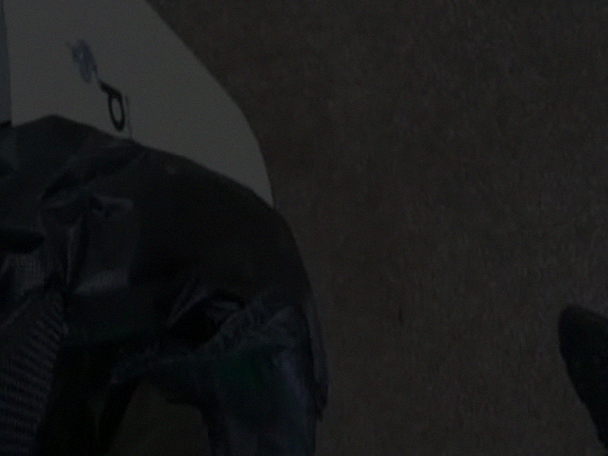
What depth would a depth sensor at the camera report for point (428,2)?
390 millimetres.
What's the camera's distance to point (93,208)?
117 millimetres.
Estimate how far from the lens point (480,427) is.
361 millimetres.
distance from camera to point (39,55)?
147 millimetres.
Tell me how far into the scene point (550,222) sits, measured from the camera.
359 millimetres.
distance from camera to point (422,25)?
390 millimetres.
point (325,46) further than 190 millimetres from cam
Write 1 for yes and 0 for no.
1
